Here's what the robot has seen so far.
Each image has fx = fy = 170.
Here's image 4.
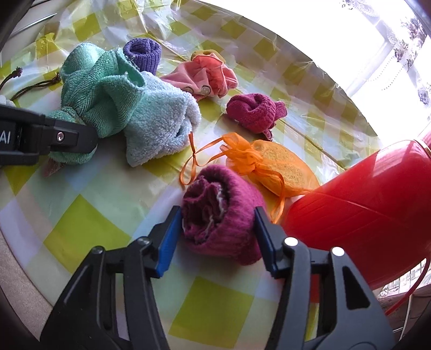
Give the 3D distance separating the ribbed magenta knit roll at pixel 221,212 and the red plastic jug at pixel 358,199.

10.1 cm

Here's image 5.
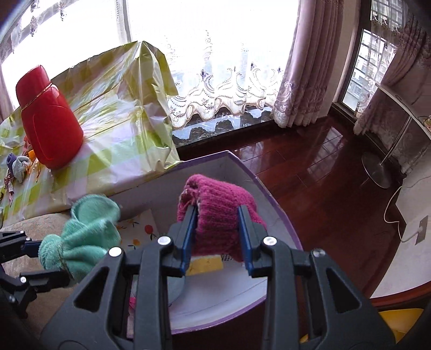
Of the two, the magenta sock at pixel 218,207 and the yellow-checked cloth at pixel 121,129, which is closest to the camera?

the magenta sock

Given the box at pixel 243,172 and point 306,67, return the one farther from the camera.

point 306,67

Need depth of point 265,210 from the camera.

27.2 cm

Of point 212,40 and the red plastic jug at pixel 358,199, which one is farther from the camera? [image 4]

point 212,40

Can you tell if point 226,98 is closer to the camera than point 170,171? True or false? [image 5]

false

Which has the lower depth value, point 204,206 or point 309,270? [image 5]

point 309,270

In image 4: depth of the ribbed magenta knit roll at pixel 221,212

9.7 cm

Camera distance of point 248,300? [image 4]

10.5 cm

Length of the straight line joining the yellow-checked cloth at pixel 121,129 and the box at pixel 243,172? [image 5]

27.6 cm

